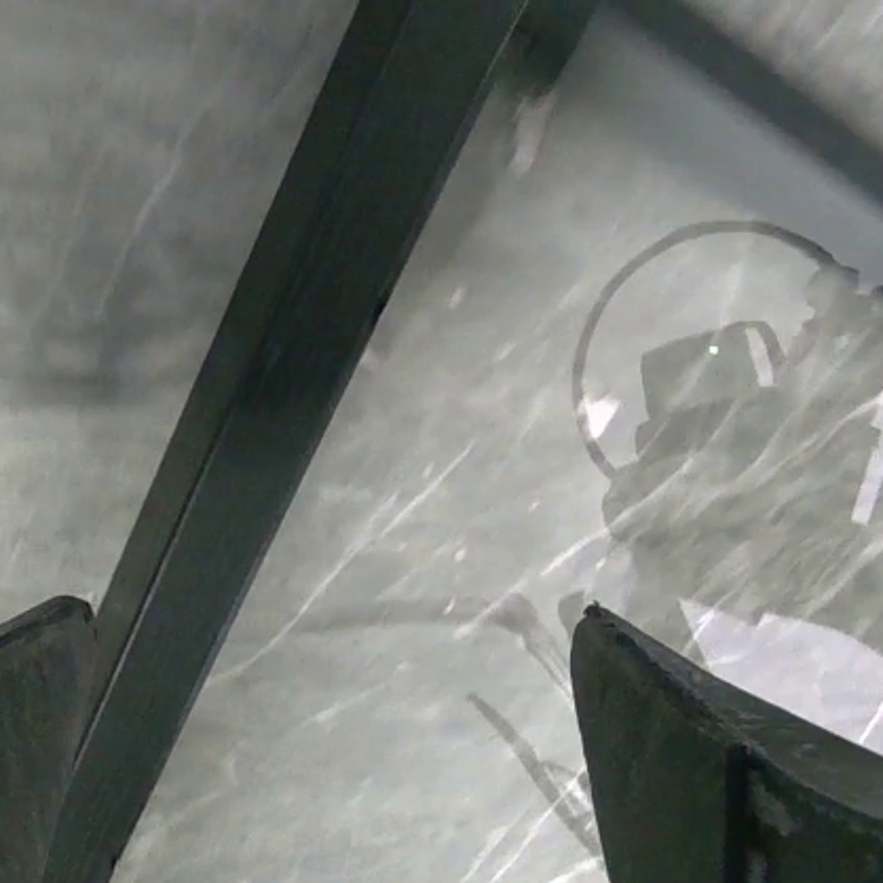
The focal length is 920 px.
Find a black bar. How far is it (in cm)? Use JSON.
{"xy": [402, 98], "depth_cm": 16.5}
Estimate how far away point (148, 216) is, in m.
0.172
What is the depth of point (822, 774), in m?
0.080
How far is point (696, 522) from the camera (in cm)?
25.8
